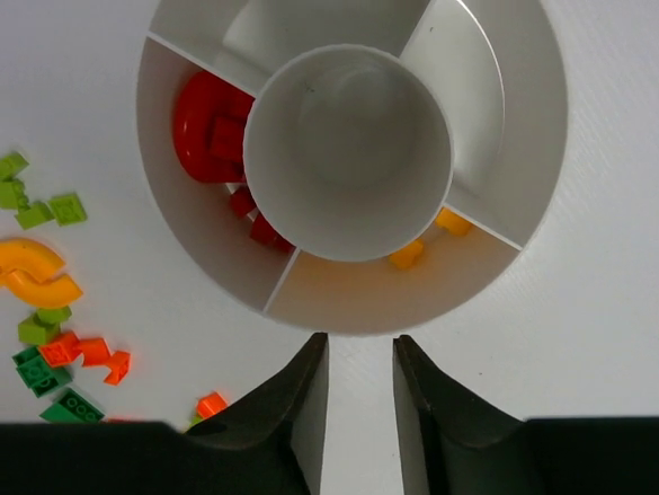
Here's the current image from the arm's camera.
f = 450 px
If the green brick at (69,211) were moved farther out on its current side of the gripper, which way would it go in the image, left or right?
left

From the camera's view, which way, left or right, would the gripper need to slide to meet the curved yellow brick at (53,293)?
left

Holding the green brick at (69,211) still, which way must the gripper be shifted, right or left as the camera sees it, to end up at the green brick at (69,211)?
left

